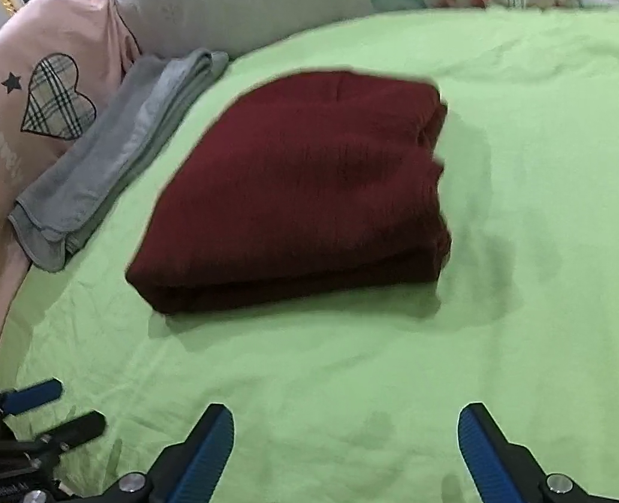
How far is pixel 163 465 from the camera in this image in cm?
7.8

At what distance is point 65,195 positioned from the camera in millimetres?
535

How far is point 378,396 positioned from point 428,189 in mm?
106

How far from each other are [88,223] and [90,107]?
35.9 cm

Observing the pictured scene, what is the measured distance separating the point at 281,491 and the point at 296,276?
12.6cm

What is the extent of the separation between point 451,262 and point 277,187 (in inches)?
4.49

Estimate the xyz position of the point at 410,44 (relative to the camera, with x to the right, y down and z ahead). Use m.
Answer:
(0.123, -0.277, 0.418)

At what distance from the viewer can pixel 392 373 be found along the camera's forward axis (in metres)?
0.175

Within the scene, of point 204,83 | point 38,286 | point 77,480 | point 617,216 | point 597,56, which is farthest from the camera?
point 204,83

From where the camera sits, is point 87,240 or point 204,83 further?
point 204,83

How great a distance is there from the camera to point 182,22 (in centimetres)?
62.0

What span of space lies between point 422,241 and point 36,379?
424mm

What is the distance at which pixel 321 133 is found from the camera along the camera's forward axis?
24.4cm

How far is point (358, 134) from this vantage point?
9.38 inches

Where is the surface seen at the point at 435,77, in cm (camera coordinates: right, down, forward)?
(13.5, -20.1, 36.7)

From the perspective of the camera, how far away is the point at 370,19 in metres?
0.503

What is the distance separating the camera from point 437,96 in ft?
0.906

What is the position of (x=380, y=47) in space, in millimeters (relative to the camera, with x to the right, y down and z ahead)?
(88, -283, 442)

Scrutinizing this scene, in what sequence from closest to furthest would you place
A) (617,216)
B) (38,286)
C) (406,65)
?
(617,216)
(406,65)
(38,286)

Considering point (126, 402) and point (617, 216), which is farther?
point (126, 402)

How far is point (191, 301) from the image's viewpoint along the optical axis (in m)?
0.261

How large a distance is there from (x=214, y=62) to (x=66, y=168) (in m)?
0.350

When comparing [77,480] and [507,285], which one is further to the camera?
[77,480]
